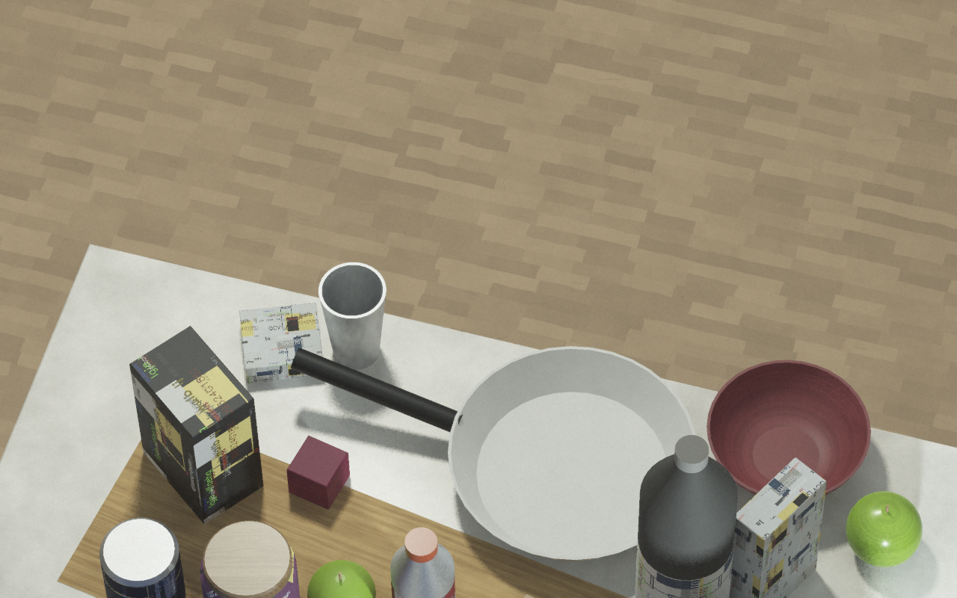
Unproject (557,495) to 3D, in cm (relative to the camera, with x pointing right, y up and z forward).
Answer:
(7.6, -19.0, 376.9)

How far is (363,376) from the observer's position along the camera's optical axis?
12.394 feet

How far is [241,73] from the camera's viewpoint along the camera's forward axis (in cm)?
513.7

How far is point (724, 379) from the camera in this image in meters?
4.866

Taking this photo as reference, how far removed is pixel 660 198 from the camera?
5.019 m

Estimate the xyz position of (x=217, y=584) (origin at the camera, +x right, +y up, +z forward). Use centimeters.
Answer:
(-24.0, -26.3, 358.3)

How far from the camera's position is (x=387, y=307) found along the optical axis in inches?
194.12

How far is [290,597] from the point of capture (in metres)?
3.614

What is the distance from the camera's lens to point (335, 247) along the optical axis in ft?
16.347

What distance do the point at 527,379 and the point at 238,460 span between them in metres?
0.306

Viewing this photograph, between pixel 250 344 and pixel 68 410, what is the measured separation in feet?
0.621

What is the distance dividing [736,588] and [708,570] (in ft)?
0.444

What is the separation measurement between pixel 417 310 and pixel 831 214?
548 millimetres

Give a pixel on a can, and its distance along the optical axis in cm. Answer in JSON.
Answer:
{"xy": [141, 560], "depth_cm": 361.1}

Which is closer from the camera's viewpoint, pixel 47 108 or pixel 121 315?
pixel 121 315

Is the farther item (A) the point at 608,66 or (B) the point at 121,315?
(A) the point at 608,66

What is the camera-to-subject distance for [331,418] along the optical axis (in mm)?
3824

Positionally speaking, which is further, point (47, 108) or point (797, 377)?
point (47, 108)
